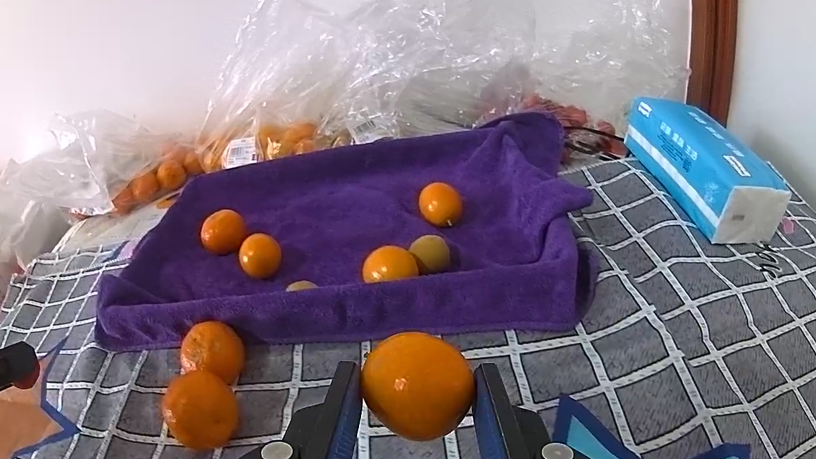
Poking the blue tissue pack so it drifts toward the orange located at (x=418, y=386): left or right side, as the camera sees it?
right
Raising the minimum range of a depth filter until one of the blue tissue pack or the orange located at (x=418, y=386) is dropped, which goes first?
the orange
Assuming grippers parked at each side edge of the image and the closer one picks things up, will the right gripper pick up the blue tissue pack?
yes
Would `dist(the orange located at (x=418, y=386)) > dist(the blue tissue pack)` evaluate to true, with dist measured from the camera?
no
